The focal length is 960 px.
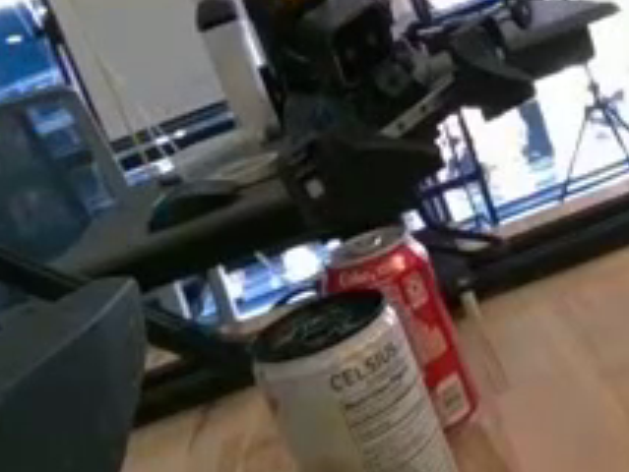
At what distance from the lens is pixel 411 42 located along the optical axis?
2.076 feet

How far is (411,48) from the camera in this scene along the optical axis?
24.63 inches

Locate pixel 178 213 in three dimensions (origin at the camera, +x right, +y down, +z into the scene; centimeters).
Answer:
(-17.1, -3.1, 128.5)

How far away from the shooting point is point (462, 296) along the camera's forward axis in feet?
2.515

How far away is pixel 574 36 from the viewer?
116.3 cm

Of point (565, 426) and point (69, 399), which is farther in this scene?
point (565, 426)

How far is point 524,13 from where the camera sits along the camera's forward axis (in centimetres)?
127.8

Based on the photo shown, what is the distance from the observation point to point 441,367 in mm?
569

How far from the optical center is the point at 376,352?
0.343 m

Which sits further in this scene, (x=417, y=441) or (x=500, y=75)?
(x=500, y=75)

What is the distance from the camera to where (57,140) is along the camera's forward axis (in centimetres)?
258.9

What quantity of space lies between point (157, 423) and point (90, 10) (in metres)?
2.957

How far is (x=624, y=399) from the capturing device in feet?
1.761

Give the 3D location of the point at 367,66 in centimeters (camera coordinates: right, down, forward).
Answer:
(3.5, -10.8, 60.8)

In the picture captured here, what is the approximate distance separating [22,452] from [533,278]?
71.9 centimetres

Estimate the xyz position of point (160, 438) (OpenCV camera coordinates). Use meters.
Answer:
(-0.115, 0.154, 0.776)

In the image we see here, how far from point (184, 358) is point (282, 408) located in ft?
1.620

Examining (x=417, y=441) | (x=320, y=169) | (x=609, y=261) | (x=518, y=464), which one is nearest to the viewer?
(x=417, y=441)

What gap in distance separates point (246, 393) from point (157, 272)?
1.409ft

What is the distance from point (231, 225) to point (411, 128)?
583 mm

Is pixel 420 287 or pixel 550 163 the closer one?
pixel 420 287

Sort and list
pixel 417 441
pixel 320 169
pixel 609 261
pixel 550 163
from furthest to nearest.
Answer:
pixel 550 163
pixel 609 261
pixel 320 169
pixel 417 441

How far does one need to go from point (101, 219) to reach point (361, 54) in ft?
3.153
